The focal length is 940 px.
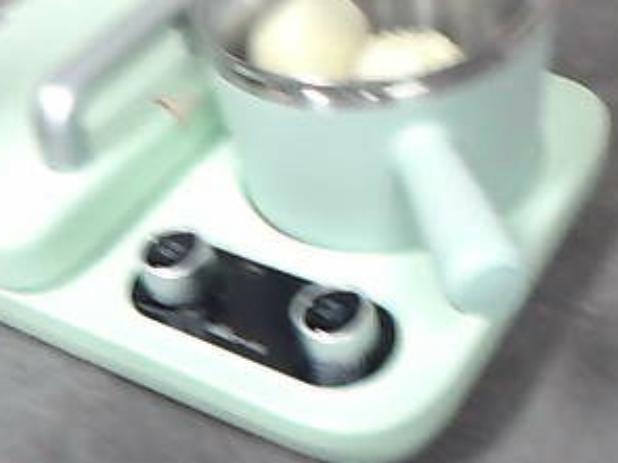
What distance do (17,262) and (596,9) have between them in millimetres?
434

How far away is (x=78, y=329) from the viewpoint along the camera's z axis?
0.425 meters

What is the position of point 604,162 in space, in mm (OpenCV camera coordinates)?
(168, -39, 538)

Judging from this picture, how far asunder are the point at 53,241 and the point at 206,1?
130 mm

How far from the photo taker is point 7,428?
0.454 m

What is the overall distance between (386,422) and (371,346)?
0.034 m

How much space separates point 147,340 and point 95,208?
7.6 centimetres

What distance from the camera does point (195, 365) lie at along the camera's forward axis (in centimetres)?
39.5

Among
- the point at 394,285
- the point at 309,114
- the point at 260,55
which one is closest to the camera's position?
the point at 309,114

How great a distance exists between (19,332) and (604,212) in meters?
0.318

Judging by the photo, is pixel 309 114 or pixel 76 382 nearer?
pixel 309 114

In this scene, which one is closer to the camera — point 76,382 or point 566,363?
point 566,363

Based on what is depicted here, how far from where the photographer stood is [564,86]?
0.502 metres

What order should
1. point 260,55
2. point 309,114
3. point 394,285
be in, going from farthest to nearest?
point 260,55 → point 394,285 → point 309,114

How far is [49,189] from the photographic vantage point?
17.46 inches

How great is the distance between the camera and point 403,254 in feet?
1.393

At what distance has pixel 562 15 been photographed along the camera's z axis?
66.0 centimetres

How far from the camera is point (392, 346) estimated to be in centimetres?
38.5

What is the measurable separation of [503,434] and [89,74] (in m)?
0.251

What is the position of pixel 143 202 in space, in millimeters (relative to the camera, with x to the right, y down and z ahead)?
(-82, -14, 471)

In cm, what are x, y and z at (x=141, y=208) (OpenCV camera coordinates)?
(-8.3, -1.1, 47.2)

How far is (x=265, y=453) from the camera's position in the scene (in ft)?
1.381

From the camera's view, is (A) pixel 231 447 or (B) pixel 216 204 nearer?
(A) pixel 231 447
